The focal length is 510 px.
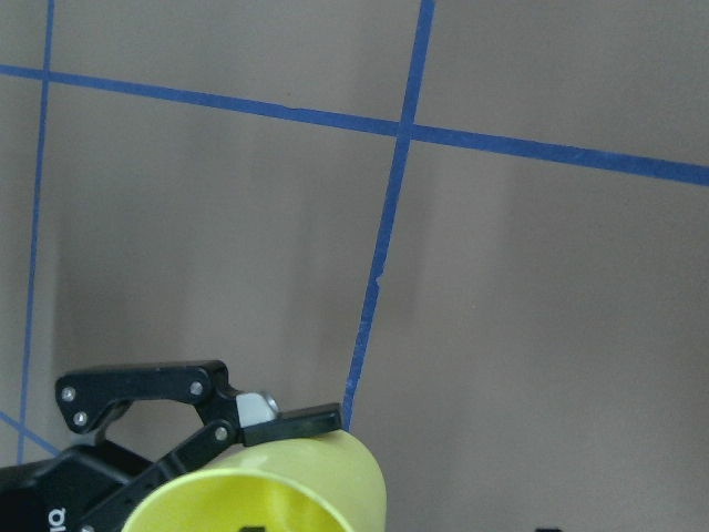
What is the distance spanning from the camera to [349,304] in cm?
37.5

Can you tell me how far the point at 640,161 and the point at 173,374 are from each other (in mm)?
262

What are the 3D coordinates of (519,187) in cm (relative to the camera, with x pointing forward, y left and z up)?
(31.2, -10.0, 4.7)

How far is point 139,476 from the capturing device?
0.199 meters

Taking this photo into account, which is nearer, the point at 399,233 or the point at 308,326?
the point at 399,233

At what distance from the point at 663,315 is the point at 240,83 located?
334mm

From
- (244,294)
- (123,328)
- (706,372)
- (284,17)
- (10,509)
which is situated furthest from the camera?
(123,328)

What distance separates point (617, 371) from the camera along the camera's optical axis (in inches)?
11.64

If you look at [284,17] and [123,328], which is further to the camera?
[123,328]

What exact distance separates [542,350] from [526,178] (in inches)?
4.16

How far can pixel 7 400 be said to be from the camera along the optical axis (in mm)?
605

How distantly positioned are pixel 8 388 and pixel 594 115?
66.9 centimetres

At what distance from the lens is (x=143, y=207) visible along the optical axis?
0.467 metres

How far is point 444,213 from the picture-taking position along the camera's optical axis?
33.6cm

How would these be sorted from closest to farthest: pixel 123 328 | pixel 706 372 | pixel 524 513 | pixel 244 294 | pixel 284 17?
pixel 706 372
pixel 524 513
pixel 284 17
pixel 244 294
pixel 123 328

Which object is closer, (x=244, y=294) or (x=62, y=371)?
(x=244, y=294)

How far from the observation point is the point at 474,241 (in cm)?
32.8

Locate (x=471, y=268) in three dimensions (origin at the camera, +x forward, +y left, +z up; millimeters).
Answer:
(330, -75, -3)

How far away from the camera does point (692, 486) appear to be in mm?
283

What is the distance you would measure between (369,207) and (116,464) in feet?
0.734

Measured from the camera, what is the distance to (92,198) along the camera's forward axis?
1.636 ft

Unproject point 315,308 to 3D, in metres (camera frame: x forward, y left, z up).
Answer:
(0.389, 0.030, -0.034)

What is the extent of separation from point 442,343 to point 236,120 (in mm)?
237
